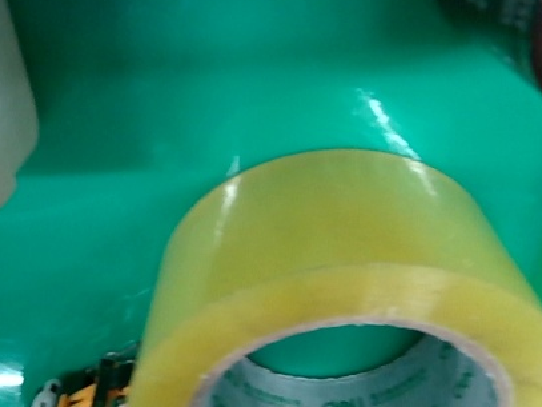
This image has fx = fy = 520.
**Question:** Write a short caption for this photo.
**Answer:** Roll of yellowish packing tape

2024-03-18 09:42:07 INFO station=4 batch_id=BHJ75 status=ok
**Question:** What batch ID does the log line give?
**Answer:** BHJ75

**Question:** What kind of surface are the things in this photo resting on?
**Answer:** A shiny green surface

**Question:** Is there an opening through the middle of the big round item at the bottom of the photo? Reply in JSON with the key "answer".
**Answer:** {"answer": "yes"}

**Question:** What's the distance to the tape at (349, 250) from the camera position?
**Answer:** About 0.102 m from the camera.

